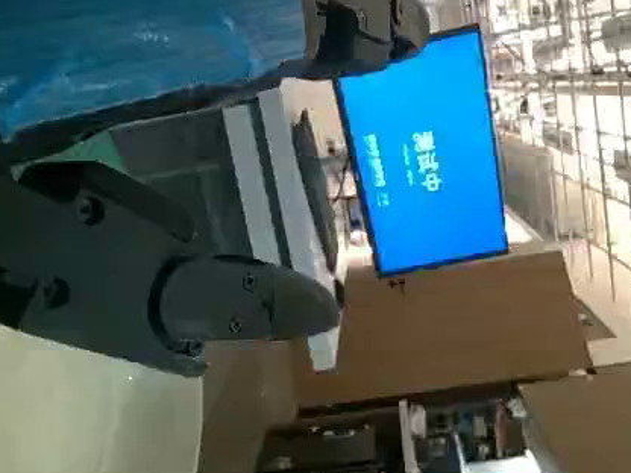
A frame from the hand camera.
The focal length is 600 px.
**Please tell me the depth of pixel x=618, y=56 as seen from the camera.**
158.4 inches.

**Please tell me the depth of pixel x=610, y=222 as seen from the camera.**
178.3 inches.

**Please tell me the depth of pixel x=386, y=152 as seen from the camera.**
58.6 inches.

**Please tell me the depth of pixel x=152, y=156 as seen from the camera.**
61.5 inches.

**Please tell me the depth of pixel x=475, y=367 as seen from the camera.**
156.5 inches.

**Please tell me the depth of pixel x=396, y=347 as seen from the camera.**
166.8 inches.

